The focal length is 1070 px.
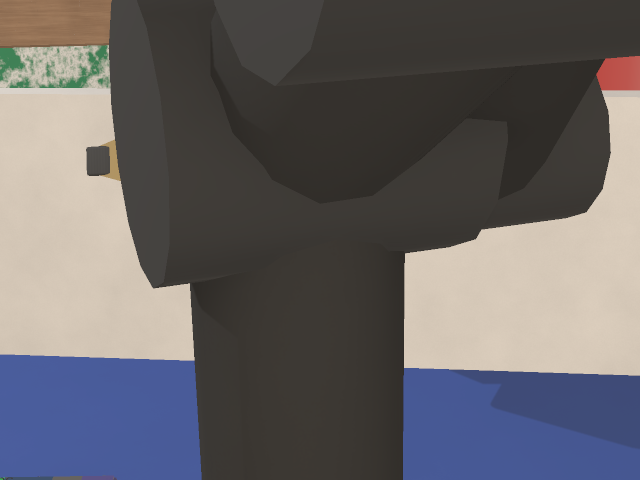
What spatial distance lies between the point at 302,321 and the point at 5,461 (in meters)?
0.277

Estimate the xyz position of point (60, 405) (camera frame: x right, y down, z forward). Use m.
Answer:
(-0.131, 0.083, 0.540)

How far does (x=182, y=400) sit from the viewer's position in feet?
1.782

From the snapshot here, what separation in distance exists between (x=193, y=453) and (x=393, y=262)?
250 millimetres

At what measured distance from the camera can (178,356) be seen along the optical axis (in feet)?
2.365

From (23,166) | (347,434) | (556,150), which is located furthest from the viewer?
(23,166)

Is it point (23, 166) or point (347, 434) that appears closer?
point (347, 434)

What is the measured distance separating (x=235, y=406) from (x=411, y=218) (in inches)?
2.65

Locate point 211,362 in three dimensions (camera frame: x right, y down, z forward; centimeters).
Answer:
(-2.8, 3.2, 28.0)

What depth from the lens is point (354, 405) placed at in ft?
0.905

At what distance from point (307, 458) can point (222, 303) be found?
46 millimetres

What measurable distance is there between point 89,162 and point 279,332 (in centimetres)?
40.0

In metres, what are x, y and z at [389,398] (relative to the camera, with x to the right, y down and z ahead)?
(0.018, 0.042, 0.285)

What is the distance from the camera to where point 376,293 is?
0.885ft

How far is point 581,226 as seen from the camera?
0.660m

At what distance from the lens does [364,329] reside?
271 mm

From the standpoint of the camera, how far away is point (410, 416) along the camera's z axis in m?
0.523

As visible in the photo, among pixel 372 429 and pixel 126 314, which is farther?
pixel 126 314

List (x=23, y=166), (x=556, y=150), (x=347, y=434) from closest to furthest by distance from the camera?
(x=347, y=434) < (x=556, y=150) < (x=23, y=166)

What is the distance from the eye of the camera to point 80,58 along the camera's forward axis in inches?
148.72

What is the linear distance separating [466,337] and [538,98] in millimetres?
472

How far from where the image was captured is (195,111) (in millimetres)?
231

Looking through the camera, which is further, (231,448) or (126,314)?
(126,314)
